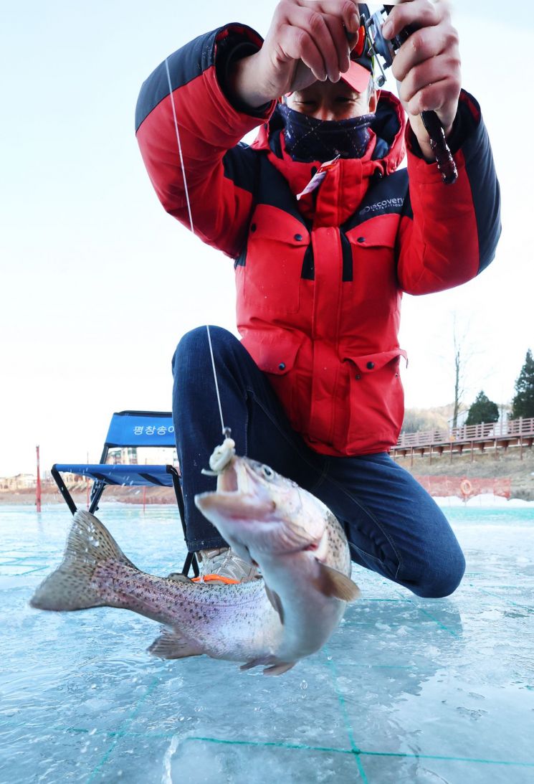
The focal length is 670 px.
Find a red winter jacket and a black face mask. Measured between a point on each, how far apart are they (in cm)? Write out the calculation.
Red winter jacket: pixel (318, 238), depth ~ 136.6 cm
Black face mask: pixel (324, 135), depth ~ 133.8 cm
Difference across the image ~ 19.8 cm
Depth difference = 136.6 - 133.8 = 2.8 cm
Straight-line distance = sqrt(difference across the image**2 + depth difference**2) = sqrt(19.8**2 + 2.8**2) = 20.0 cm
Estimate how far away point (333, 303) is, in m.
1.357
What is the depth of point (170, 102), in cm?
100.5
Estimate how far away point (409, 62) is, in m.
0.763
